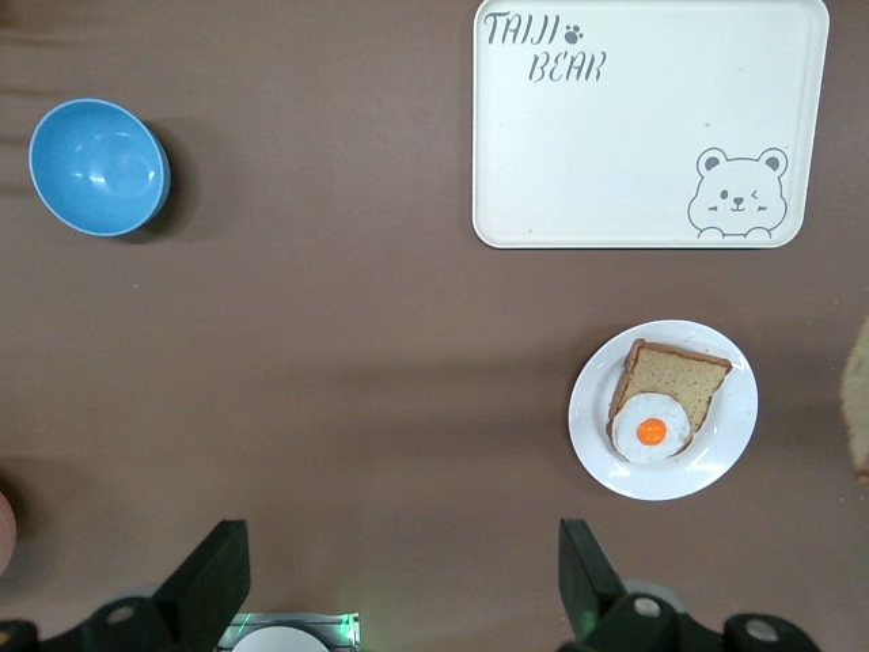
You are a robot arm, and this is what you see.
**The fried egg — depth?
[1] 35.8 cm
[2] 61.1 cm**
[2] 61.1 cm

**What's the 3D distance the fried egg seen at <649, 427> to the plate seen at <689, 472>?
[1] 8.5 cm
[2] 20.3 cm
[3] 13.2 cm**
[1] 8.5 cm

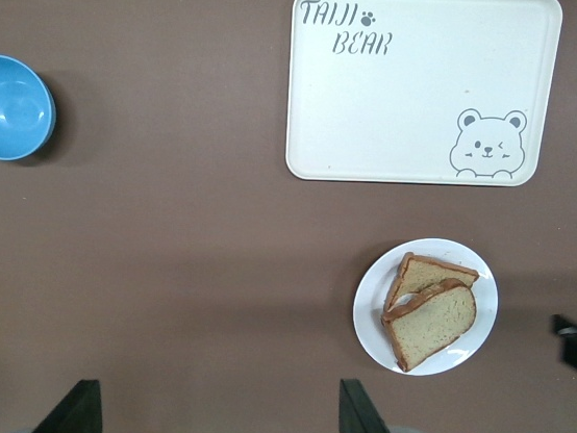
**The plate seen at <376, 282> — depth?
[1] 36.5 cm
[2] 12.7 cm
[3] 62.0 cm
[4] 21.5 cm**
[3] 62.0 cm

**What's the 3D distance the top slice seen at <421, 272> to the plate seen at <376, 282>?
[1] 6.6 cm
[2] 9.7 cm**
[1] 6.6 cm

